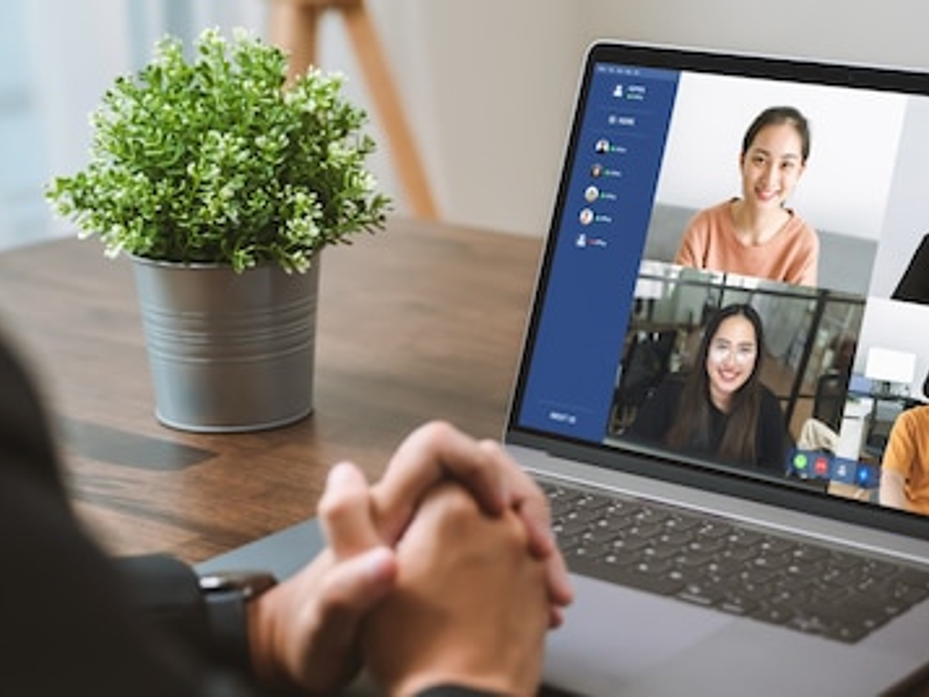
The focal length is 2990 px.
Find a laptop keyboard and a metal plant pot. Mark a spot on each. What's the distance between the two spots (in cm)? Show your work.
Laptop keyboard: pixel (737, 565), depth ≈ 156.3 cm
Metal plant pot: pixel (227, 344), depth ≈ 178.5 cm
Offset in the image plane ≈ 32.0 cm
Depth offset = 178.5 - 156.3 = 22.2 cm
Total distance = sqrt(offset in the image plane^2 + depth offset^2) = sqrt(32.0^2 + 22.2^2) = 38.9 cm
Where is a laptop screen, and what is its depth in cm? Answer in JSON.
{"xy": [839, 279], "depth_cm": 164.5}
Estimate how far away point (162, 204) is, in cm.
175.1
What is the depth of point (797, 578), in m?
1.546
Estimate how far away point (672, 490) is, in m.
1.674
